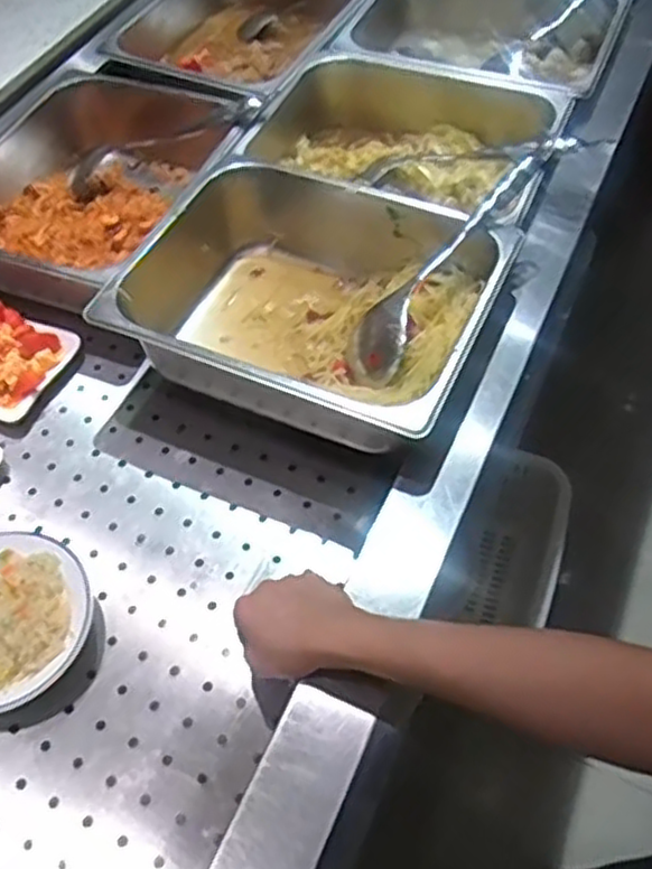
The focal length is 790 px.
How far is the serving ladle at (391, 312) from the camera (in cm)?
74.5
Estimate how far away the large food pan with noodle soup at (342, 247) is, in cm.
75.1
